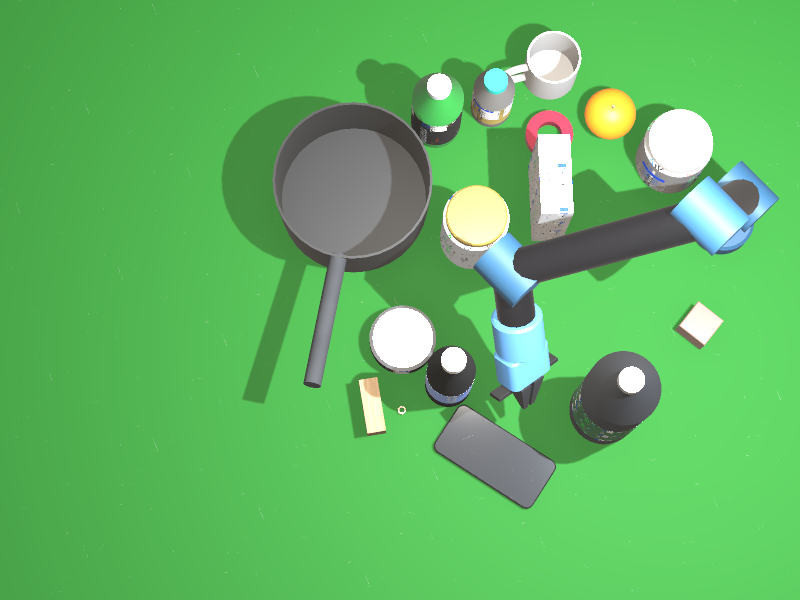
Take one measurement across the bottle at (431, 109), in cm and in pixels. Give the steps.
Real size ≈ 6.1 cm
Edge pixels: (412, 108), (461, 112)
Apparent size = √((461 - 412)² + (112 - 108)²) = 49 px
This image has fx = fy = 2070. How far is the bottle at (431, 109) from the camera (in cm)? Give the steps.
Distance from the camera = focal length × real size / apparent size = 2070 × 6.1 / 49 = 257.7 cm
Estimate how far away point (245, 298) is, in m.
2.681
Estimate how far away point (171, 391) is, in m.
2.660
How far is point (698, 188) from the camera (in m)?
2.235
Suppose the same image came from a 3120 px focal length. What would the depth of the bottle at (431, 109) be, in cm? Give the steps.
Distance from the camera = focal length × real size / apparent size = 3120 × 6.1 / 49 = 388.4 cm
